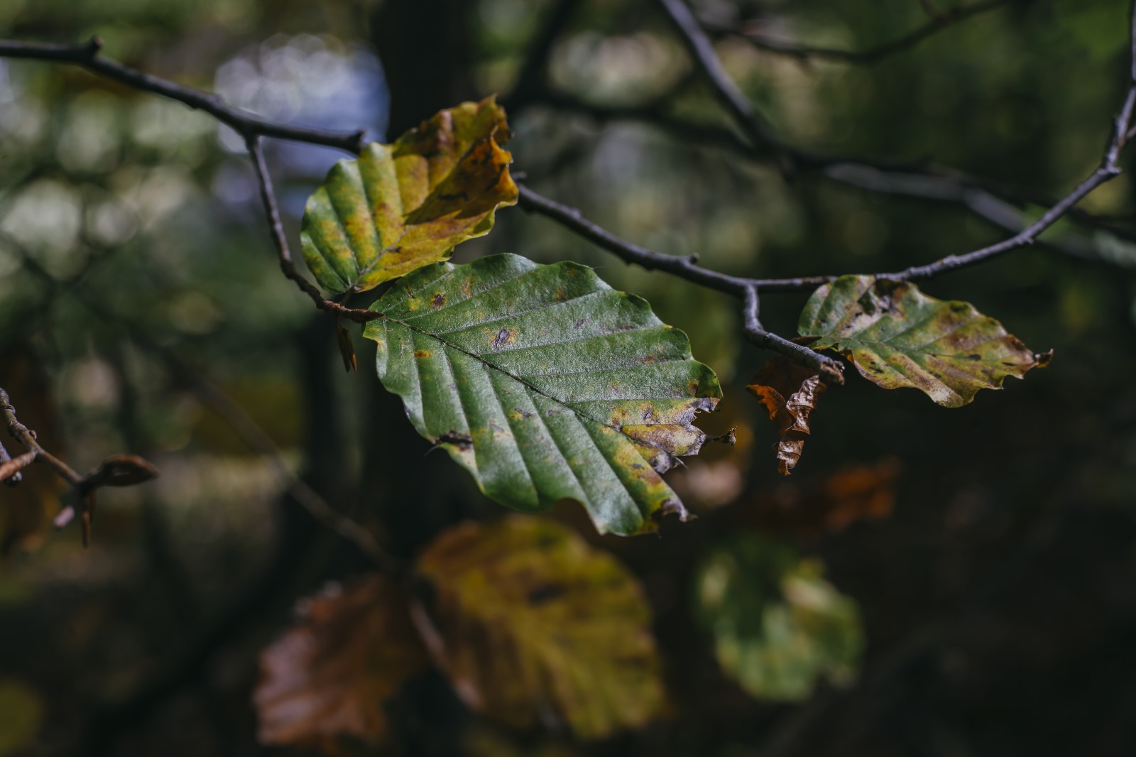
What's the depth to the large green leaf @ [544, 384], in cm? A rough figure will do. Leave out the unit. 18
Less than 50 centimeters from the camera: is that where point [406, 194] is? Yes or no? Yes.
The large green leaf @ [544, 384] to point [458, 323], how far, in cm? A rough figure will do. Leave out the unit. 2
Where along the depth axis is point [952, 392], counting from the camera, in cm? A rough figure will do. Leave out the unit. 18
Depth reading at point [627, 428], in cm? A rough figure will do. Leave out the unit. 18
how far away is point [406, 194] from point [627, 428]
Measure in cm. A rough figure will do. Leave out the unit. 7
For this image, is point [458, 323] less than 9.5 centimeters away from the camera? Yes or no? No.
